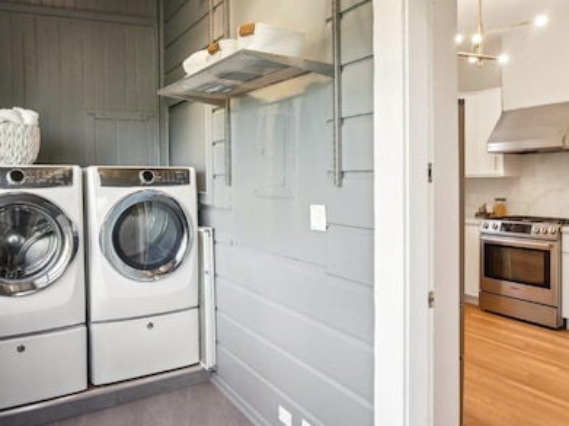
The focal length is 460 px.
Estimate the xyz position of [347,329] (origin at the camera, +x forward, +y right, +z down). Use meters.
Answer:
(1.87, 0.24, 0.46)

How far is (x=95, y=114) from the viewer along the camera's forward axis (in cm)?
354

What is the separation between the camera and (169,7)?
3558 millimetres

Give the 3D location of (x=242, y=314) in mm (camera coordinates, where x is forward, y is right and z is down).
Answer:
(2703, -248, 583)

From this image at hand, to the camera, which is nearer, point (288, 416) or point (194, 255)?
point (288, 416)

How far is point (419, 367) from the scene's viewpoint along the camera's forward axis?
5.29 feet

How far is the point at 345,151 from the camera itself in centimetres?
181

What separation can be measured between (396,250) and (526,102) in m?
3.85

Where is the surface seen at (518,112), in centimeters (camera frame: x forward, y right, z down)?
(460, 231, -100)

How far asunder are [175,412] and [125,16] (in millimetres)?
2931

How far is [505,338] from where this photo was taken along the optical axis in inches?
155

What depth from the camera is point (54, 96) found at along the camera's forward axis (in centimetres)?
339

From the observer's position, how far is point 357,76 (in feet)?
5.68

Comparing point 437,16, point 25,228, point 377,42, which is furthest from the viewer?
point 25,228

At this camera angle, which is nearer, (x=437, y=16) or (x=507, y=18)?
(x=437, y=16)

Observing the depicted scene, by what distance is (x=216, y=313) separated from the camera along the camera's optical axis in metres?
3.02

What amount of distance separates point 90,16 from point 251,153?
1999mm

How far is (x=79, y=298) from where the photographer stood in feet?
8.70

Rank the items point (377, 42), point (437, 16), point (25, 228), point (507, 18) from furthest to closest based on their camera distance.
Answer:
point (507, 18), point (25, 228), point (437, 16), point (377, 42)

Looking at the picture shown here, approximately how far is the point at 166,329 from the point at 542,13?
4.22 meters

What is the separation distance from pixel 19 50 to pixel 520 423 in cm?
401

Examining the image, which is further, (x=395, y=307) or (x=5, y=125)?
(x=5, y=125)

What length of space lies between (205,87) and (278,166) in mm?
605
